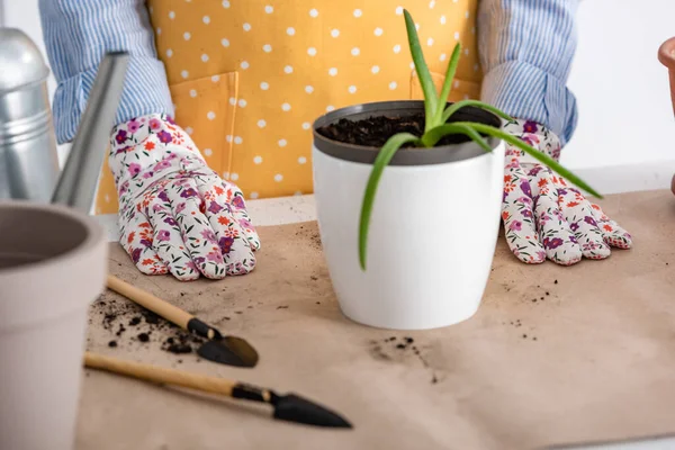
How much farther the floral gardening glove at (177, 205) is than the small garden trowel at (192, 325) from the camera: 0.2m.
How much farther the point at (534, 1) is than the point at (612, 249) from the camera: 0.3m.
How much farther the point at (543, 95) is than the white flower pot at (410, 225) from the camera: 0.5m.
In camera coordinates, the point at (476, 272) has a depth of 1.3m.
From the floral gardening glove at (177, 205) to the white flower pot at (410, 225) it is 0.3m.
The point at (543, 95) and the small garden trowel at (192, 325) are 0.6m apart.
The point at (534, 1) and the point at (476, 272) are 0.6m apart.
